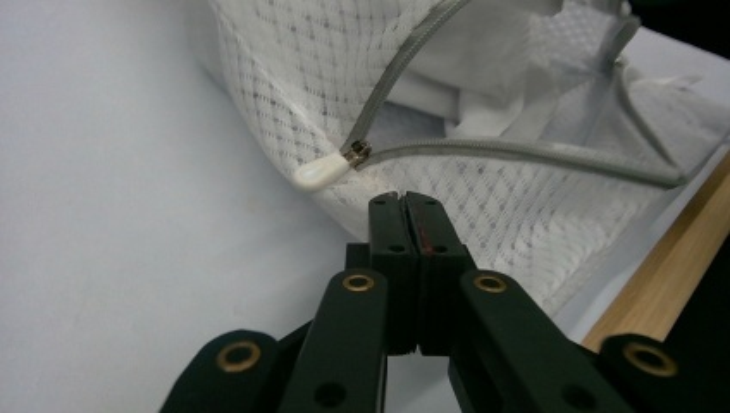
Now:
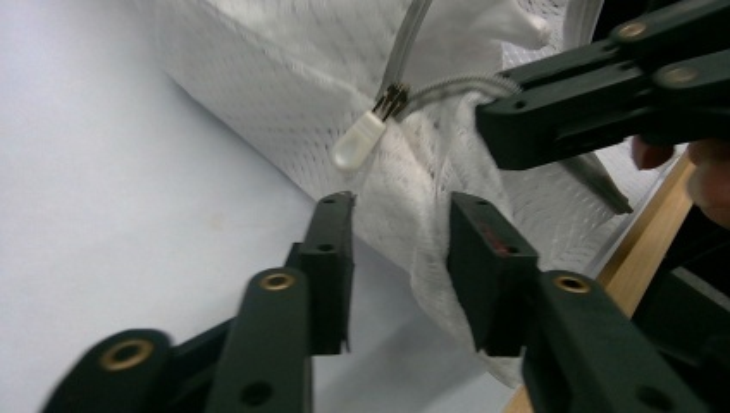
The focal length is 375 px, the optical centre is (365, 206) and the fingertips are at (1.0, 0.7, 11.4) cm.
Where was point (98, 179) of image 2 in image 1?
[141, 169]
